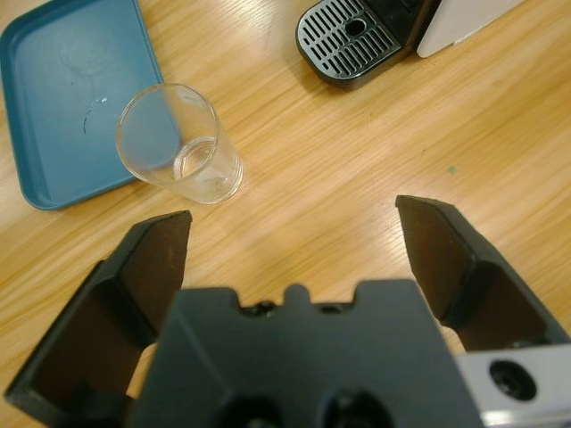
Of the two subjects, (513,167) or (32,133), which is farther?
(32,133)

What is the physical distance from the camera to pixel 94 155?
10.55 inches

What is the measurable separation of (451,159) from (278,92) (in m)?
0.18

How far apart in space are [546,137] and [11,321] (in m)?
0.56

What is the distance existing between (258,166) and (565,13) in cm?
37.1

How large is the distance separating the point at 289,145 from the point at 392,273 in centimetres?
15.6

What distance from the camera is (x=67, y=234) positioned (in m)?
0.26

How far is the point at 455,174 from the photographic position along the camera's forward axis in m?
0.25

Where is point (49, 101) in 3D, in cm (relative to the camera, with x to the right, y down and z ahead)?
(-25.9, -13.9, 27.6)

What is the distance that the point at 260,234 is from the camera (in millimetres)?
254

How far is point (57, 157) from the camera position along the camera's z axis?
0.27 meters

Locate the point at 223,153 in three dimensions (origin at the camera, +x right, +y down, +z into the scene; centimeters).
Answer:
(-5.1, -5.8, 19.8)

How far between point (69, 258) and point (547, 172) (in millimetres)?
470

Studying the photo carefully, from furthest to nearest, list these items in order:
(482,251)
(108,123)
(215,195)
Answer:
(108,123), (215,195), (482,251)

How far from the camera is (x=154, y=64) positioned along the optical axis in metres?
0.27

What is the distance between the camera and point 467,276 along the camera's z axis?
73 millimetres

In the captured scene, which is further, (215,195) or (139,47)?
(139,47)

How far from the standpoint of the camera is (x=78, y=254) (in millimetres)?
261

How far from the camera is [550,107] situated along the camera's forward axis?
0.824ft

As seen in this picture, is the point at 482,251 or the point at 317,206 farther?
the point at 317,206

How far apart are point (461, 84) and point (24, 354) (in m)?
0.51

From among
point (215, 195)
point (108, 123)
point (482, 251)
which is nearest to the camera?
point (482, 251)

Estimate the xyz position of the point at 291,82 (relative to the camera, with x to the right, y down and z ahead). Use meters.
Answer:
(0.000, -0.151, 0.268)
